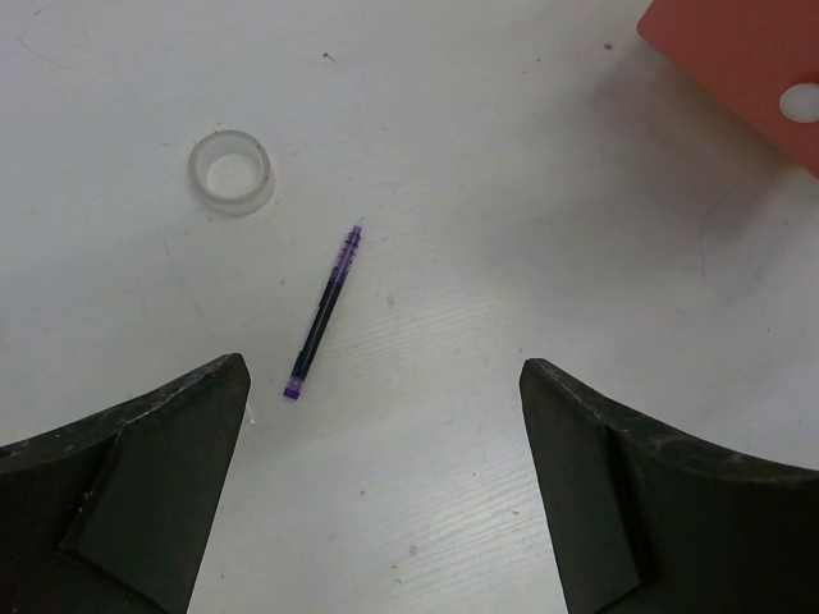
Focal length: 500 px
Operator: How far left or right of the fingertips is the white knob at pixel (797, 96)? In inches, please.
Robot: right by 7.9 in
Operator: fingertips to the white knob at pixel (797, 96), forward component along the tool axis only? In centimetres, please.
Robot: 15.8 cm
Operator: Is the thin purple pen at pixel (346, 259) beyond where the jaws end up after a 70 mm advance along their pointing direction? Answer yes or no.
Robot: yes
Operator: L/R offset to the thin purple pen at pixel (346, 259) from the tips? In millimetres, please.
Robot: left by 30 mm
